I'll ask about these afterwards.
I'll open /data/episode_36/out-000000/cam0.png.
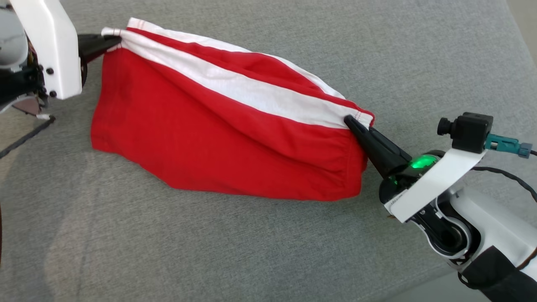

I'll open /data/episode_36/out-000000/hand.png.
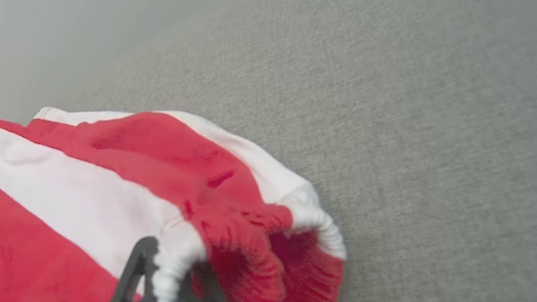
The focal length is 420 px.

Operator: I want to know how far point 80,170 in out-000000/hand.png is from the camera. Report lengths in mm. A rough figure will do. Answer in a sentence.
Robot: Point 80,170 in out-000000/hand.png lies at roughly 171 millimeters from the camera.
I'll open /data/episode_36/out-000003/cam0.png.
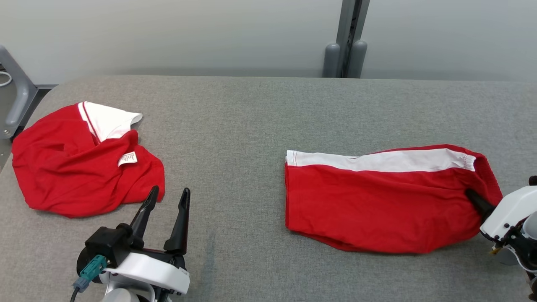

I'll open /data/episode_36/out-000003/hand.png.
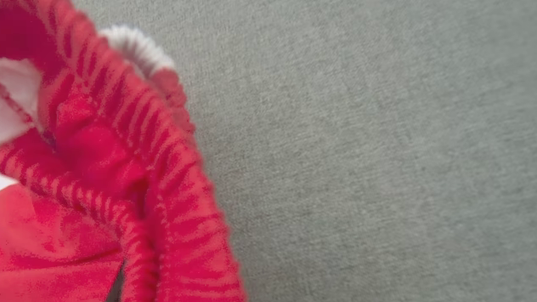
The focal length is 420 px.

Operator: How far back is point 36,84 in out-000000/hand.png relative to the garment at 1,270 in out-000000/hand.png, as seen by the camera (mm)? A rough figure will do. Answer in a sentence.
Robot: Point 36,84 in out-000000/hand.png is farther from the camera than the garment at 1,270 in out-000000/hand.png by 552 millimeters.
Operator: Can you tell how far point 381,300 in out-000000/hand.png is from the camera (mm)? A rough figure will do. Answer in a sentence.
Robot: Point 381,300 in out-000000/hand.png is at a depth of 130 millimeters.
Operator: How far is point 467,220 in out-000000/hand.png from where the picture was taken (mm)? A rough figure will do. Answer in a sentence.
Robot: The z-distance from the camera to point 467,220 in out-000000/hand.png is 136 millimeters.
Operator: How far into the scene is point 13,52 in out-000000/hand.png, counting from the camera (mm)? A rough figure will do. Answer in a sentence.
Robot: The photo places point 13,52 in out-000000/hand.png at a depth of 657 millimeters.
